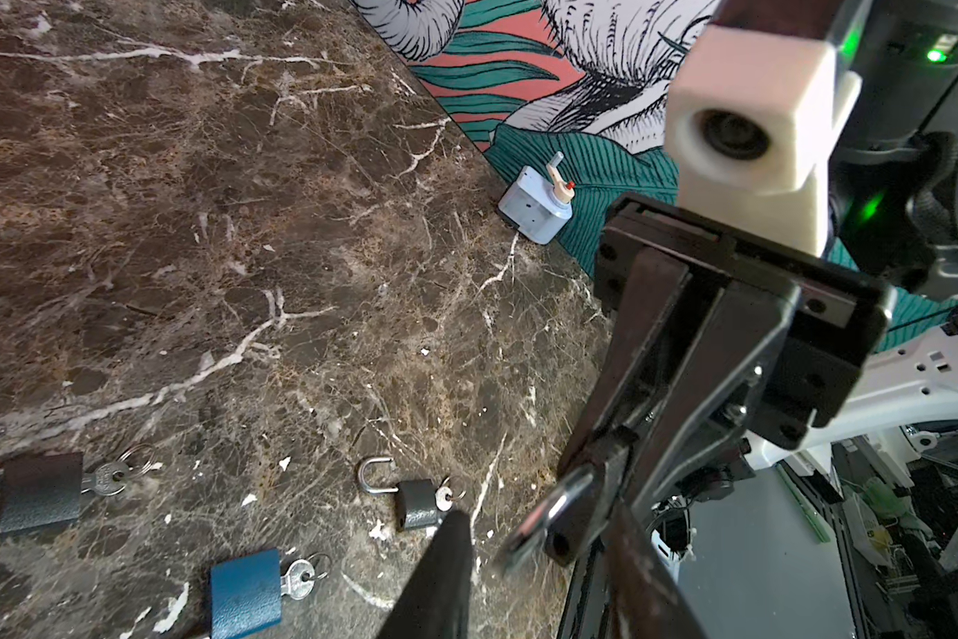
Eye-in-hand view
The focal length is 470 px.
Judging by eye, the dark padlock at (x=424, y=502) is 35.7 cm from the camera.
For alignment with the dark padlock at (x=424, y=502), the direction of travel is left.
Relative to the gripper, the marble is on the left.
